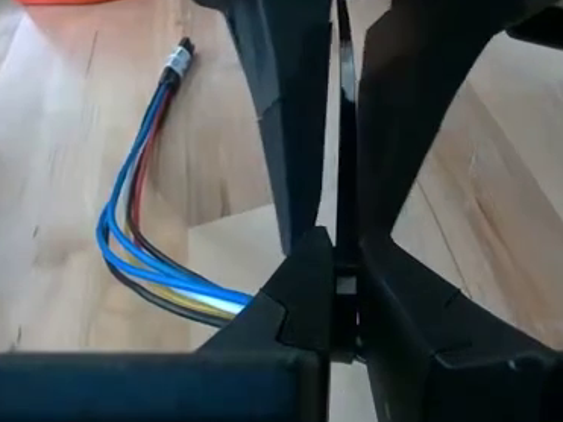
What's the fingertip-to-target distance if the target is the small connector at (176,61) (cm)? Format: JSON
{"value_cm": 19.7}
